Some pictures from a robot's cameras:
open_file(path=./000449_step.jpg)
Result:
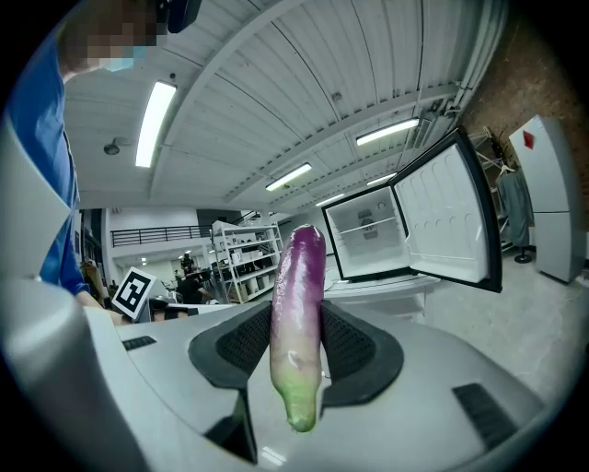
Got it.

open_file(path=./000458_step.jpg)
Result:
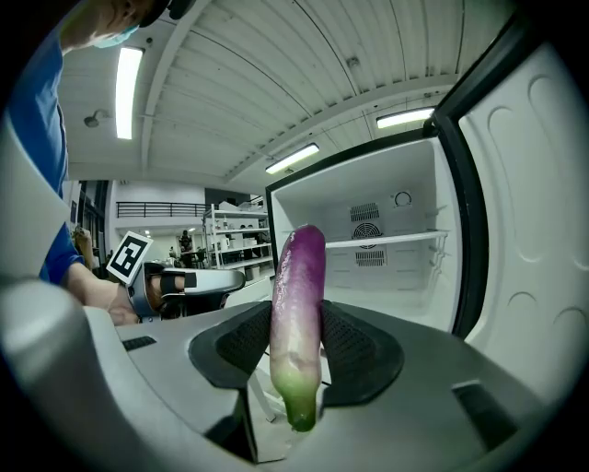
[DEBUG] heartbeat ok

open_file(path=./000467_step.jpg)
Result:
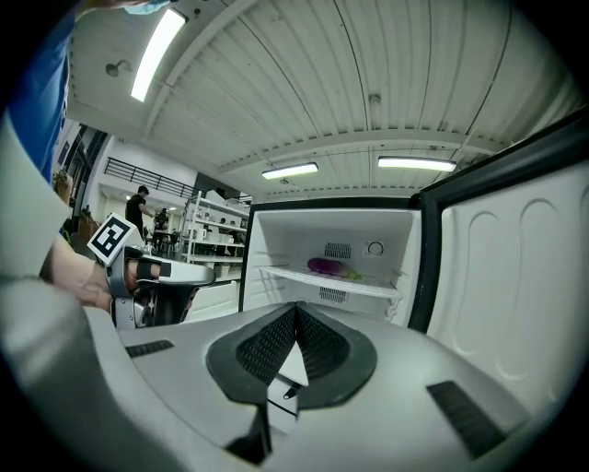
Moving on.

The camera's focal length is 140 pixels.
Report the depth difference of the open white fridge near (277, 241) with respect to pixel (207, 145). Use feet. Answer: -5.8 feet
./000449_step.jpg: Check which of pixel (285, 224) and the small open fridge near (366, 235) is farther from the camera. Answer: pixel (285, 224)
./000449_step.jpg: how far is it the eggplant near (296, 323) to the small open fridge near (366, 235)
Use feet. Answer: 3.0 feet
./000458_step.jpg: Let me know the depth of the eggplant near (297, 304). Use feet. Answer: 0.3 feet
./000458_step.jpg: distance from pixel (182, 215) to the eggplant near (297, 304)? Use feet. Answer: 17.5 feet
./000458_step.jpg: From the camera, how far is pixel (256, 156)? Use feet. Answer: 8.3 feet
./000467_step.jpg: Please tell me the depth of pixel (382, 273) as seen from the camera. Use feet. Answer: 1.2 feet
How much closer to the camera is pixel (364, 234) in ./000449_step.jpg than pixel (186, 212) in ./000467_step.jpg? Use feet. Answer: 5.6 feet
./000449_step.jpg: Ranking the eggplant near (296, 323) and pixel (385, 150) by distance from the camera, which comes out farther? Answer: pixel (385, 150)
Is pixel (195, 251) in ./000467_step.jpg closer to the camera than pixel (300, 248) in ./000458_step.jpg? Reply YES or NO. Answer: NO
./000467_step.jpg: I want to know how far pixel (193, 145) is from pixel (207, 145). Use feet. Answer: 1.1 feet
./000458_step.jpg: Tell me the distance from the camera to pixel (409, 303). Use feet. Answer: 1.1 feet
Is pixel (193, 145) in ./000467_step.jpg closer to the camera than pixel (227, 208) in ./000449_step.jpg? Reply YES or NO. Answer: YES
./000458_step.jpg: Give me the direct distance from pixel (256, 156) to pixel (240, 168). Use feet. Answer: 1.8 feet
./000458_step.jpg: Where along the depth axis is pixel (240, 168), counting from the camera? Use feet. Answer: 9.3 feet
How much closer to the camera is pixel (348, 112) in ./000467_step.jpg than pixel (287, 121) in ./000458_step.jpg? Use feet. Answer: 1.4 feet
